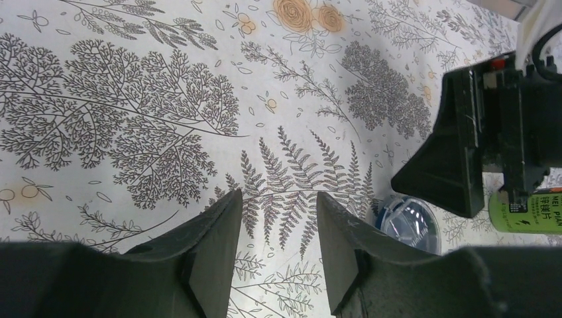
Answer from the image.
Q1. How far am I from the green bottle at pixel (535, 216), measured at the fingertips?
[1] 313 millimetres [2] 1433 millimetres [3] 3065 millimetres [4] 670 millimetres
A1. [1]

